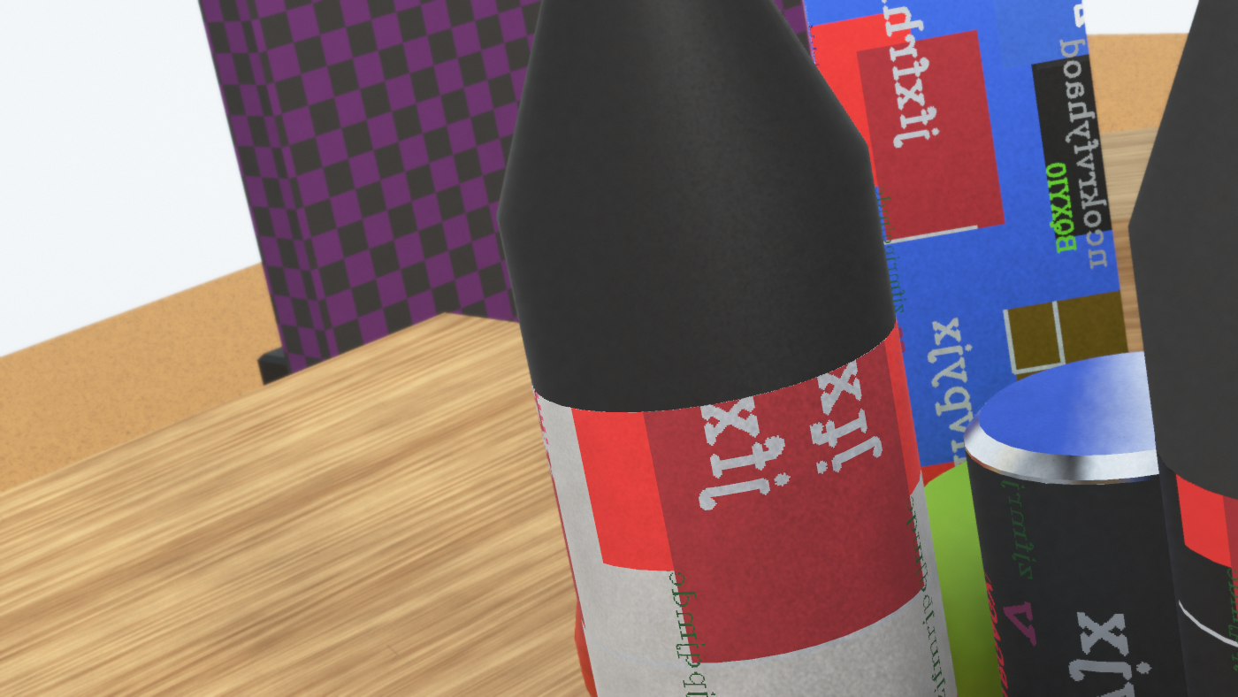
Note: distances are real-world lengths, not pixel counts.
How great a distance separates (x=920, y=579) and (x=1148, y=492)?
5.3 cm

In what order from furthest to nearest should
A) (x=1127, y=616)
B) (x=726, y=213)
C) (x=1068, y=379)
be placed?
(x=1068, y=379), (x=1127, y=616), (x=726, y=213)

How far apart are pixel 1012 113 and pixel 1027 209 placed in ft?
0.087

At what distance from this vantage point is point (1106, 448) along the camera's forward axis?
0.476 metres

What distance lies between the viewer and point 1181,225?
33.3cm

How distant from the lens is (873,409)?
17.37 inches

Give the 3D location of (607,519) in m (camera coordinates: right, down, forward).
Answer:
(-0.002, 0.034, 0.445)

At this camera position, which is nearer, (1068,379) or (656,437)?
(656,437)

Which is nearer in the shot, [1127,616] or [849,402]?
[849,402]

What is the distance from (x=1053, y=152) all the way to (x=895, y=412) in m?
0.177

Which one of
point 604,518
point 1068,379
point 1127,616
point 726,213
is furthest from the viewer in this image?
point 1068,379

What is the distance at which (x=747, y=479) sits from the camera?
431 mm

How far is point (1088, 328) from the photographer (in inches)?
24.21

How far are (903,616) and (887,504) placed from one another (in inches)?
0.95

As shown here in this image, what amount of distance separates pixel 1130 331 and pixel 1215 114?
152.3 centimetres

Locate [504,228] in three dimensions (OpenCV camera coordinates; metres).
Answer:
(-0.023, -0.024, 0.444)

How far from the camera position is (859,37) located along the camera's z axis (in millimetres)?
594

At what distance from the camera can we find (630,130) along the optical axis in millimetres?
420

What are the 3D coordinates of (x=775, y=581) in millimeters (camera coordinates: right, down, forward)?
(30, 45, 437)

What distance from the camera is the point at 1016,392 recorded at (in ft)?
1.709

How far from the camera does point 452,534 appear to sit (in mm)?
821

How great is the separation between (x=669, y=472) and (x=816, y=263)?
49mm
